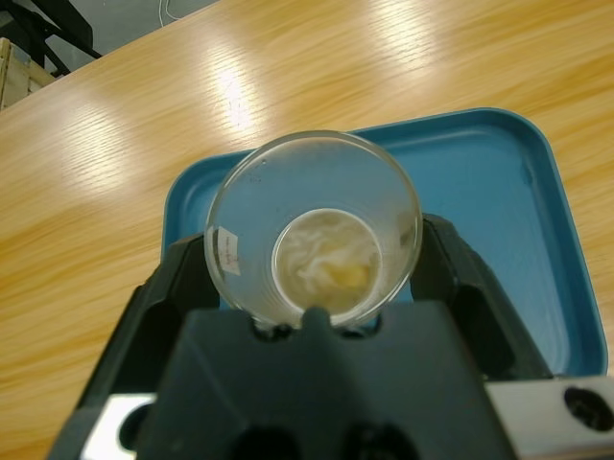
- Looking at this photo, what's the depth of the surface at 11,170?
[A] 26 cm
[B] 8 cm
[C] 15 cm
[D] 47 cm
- [A]
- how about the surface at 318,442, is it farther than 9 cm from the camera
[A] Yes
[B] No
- [B]
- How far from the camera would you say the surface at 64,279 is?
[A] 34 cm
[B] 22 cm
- [B]
